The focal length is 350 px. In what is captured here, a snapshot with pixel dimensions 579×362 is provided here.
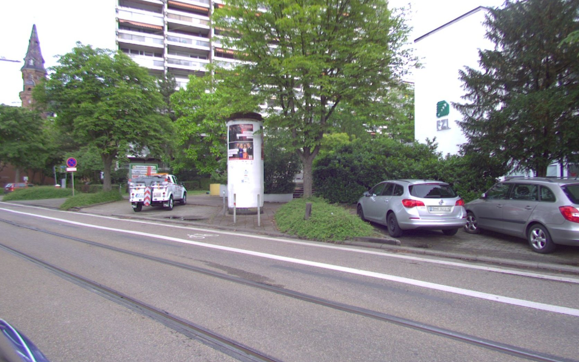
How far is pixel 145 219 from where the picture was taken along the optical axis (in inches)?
590

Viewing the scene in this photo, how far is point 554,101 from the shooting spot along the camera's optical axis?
988 centimetres

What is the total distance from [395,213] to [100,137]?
76.6 feet

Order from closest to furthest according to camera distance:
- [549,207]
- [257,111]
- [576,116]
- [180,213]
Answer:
[549,207] → [576,116] → [257,111] → [180,213]

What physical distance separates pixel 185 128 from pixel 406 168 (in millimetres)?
25523

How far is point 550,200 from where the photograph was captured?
22.5ft

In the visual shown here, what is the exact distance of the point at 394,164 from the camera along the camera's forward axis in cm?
1556

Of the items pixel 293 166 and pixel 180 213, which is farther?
pixel 293 166

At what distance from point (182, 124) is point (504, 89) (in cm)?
2856

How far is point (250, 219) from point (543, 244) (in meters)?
9.35

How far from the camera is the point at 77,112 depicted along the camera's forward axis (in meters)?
22.8

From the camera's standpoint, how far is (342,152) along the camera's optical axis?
19.0 m

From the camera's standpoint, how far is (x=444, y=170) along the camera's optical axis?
46.6 feet

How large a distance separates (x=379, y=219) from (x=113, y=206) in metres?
19.1

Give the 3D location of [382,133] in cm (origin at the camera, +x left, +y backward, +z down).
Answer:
(-1476, -5427, -732)

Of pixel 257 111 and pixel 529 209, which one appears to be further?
pixel 257 111

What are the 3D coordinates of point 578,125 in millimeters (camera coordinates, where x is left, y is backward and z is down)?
(-8647, -10067, -1603)

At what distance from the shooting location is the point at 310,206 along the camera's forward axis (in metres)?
12.3

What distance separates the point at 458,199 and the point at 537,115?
16.7 feet

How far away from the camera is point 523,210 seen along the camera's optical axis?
291 inches

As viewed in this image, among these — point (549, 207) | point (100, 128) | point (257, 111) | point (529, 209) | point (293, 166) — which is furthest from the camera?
point (100, 128)

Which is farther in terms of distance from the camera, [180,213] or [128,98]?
[128,98]

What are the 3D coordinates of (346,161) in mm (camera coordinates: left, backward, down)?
(-2909, -17711, -979)
